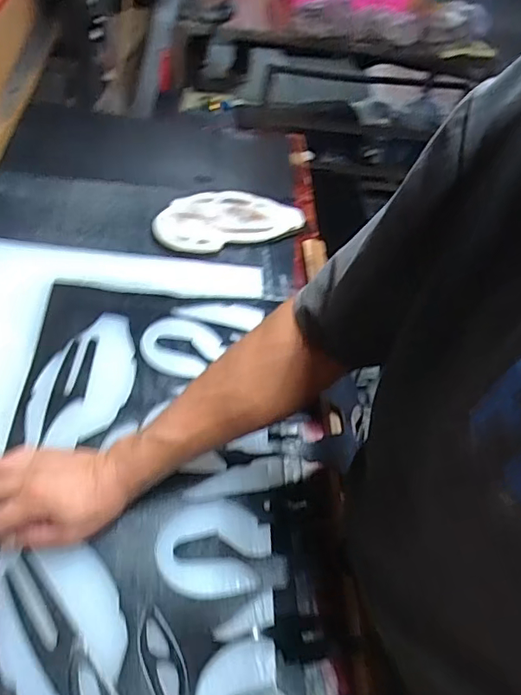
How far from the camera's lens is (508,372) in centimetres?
25.1

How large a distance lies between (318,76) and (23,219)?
1.53m

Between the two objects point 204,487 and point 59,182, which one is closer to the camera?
point 204,487

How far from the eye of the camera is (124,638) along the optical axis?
0.43 m

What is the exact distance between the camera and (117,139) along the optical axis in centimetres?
96.0

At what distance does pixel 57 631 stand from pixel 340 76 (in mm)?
2115

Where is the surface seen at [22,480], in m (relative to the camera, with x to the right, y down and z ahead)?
(-0.221, 0.124, 0.453)

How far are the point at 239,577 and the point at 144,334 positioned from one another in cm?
31.7

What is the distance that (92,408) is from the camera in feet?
1.86

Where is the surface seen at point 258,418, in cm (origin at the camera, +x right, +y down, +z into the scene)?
(-0.3, 6.4, 45.2)

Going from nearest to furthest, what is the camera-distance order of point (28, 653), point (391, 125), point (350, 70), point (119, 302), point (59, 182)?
point (28, 653) → point (119, 302) → point (59, 182) → point (350, 70) → point (391, 125)

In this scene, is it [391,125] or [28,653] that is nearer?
[28,653]

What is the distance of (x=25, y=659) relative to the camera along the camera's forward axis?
409 mm

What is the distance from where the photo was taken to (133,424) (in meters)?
0.56

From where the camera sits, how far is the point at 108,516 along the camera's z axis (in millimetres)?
460

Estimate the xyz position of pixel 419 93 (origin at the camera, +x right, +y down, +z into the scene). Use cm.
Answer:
(75.4, -121.7, 246.9)

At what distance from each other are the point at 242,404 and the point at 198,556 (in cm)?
16.5

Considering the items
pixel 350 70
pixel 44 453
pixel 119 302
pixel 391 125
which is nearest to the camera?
pixel 44 453

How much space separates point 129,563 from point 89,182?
0.63 meters

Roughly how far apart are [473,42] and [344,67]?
1.547 ft

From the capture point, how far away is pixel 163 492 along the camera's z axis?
0.52 metres

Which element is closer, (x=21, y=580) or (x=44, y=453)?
(x=21, y=580)

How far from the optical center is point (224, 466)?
545mm
